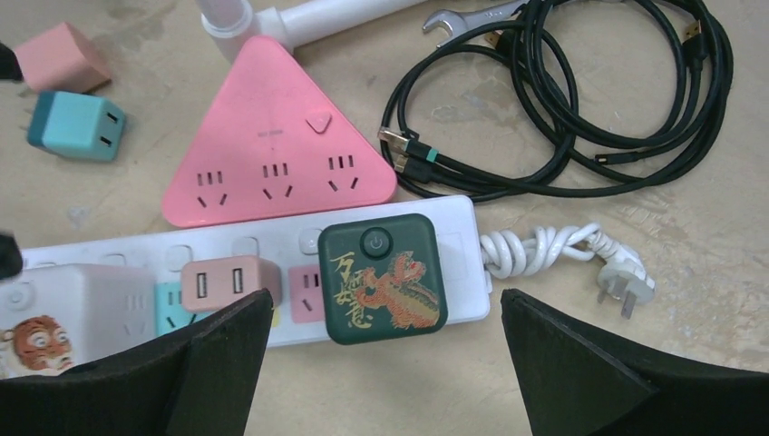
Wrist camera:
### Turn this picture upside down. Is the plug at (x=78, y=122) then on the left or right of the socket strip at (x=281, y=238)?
right

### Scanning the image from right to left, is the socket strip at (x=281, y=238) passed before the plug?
yes

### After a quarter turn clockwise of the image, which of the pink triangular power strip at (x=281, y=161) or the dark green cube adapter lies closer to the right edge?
the pink triangular power strip

